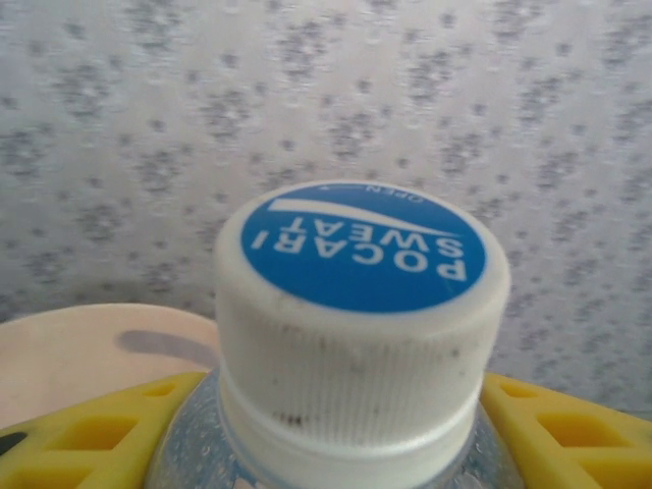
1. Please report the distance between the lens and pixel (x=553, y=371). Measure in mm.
649
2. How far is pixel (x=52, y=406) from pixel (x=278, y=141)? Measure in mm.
297
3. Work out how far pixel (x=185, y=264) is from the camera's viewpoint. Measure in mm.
440
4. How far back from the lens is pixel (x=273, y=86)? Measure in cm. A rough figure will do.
35
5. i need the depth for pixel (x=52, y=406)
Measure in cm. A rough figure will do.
33
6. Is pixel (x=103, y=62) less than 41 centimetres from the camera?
Yep.
